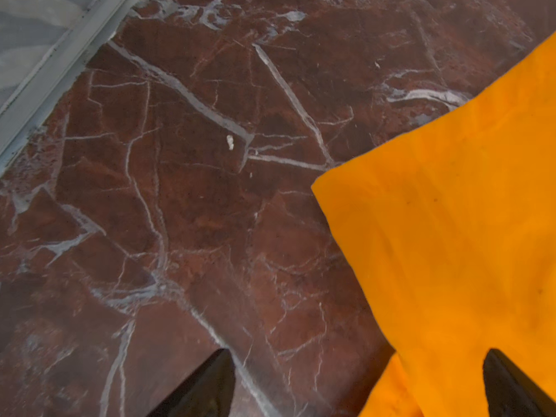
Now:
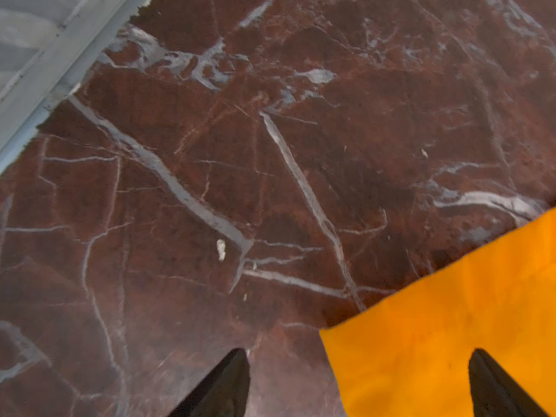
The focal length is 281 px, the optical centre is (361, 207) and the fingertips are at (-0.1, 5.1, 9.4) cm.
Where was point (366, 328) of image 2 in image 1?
[346, 177]
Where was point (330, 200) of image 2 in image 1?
[309, 102]
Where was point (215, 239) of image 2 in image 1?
[225, 135]
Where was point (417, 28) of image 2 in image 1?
out of view
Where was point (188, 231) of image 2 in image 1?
[204, 131]
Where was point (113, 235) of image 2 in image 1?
[147, 137]
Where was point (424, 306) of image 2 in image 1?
[387, 162]
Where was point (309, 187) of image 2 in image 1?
[293, 94]
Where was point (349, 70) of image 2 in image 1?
[316, 10]
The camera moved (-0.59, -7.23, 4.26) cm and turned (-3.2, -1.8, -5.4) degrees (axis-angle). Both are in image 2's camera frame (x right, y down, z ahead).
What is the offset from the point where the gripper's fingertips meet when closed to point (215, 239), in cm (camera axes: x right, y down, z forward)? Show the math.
Same point in image 1: (225, 135)
Lens distortion: small
Corrected for the turn = (225, 135) rotated by (3.2, 1.8, 5.4) degrees = (242, 107)
Parallax in y = 107 - 239 = -132 px
Pixels from centre = 107 - 207 = -100 px
Depth = (focal length * move down - pixels from centre * move ahead) / parallax = (281 * (-7.23) - (-100) * 4.26) / (-132) = (-2031.63 - (-426)) / (-132) = -1605.63 / (-132) = 12.2 cm
Right of the camera = (x - centre x) * depth / focal length = (215 - 361) * 12.2 / 281 = -6.3 cm
Down from the camera = (y - centre y) * depth / focal length = (239 - 207) * 12.2 / 281 = 1.4 cm
Offset = (right, down, depth) - fingertips = (-6.3, 1.4, 12.2) - (-0.1, 5.1, 9.4) = (-6.2, -3.7, 2.8) cm
Between the fingers? no
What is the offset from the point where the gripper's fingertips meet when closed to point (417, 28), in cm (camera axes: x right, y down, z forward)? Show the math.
Same point in image 1: out of view, so can't triangulate
Estimated depth: about 14.4 cm
Right of the camera: about 2.9 cm
Down from the camera: about -8.6 cm
Offset = (right, down, depth) - fingertips = (2.9, -8.6, 14.4) - (-0.1, 5.1, 9.4) = (3.0, -13.7, 5.0) cm
Between the fingers? no
